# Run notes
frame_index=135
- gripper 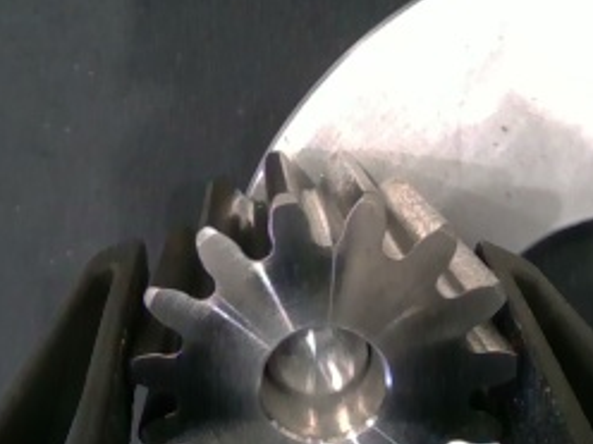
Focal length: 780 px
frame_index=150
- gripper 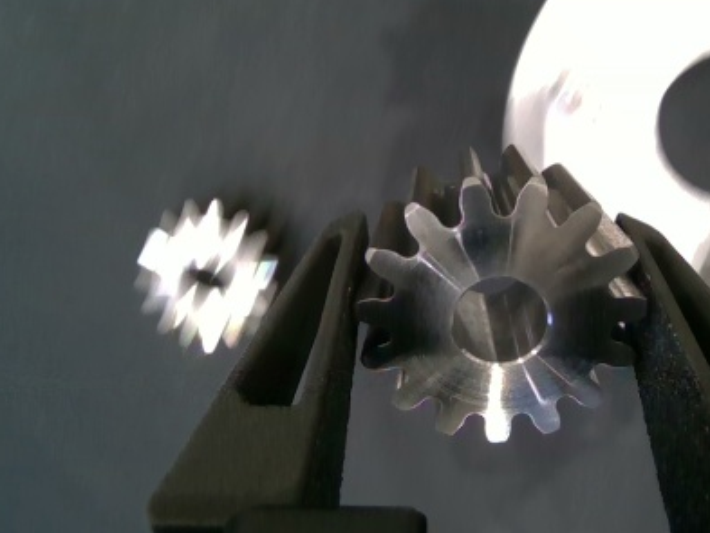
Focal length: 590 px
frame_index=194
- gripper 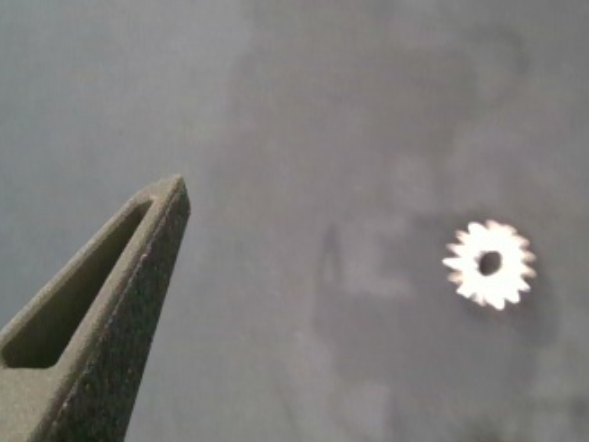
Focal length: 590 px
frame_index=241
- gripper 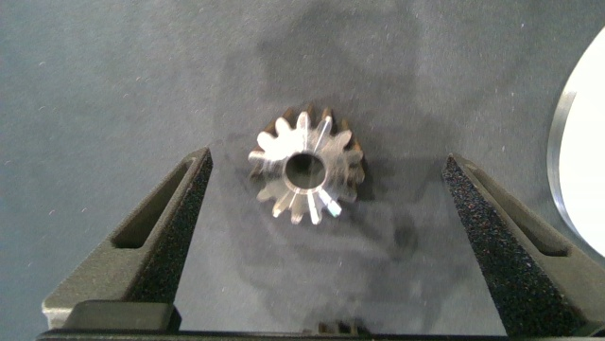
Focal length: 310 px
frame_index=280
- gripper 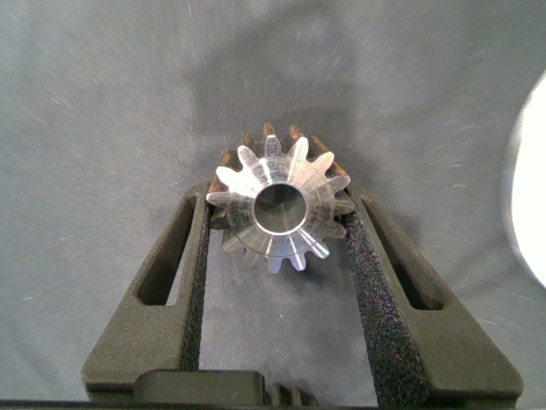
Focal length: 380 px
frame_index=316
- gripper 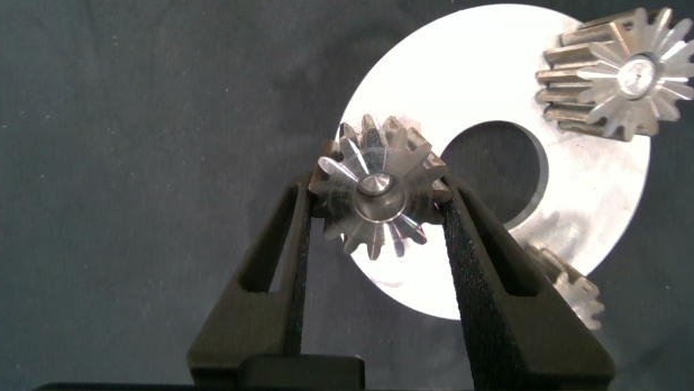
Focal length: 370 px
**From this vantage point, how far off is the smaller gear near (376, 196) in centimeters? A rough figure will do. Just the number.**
11

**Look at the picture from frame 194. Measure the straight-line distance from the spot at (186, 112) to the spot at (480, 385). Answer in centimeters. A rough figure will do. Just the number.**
22

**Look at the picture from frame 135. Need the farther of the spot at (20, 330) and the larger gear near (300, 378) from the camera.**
spot at (20, 330)

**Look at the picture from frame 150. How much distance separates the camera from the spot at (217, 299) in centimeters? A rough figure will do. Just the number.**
19

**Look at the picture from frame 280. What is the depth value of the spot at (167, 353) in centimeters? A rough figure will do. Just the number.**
6

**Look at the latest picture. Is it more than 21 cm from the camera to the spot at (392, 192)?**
no

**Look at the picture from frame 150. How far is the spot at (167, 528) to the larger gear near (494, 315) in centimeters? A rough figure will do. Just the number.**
6

